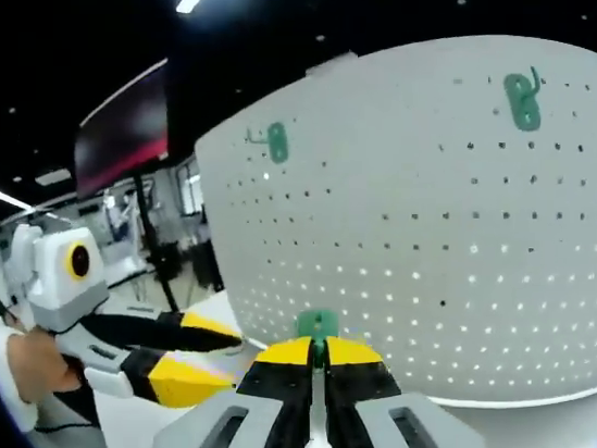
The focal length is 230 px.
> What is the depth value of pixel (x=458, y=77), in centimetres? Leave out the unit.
11.4
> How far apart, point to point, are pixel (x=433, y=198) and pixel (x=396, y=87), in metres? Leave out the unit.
0.093
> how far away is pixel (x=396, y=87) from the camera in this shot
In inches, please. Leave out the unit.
5.8
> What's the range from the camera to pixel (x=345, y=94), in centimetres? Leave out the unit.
17.5
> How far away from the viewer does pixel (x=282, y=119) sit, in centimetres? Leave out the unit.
22.4
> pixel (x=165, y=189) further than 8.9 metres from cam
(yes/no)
No.
